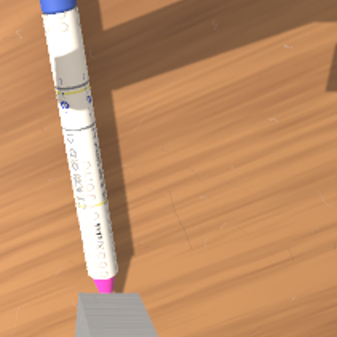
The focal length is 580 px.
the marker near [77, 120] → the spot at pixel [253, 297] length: 12.0cm.
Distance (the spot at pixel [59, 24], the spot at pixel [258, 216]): 11.8cm.
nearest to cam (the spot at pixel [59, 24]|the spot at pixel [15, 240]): The spot at pixel [59, 24].
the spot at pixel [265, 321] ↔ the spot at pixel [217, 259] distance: 4.1cm.
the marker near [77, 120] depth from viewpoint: 20.7cm.
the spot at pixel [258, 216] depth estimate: 26.0cm.
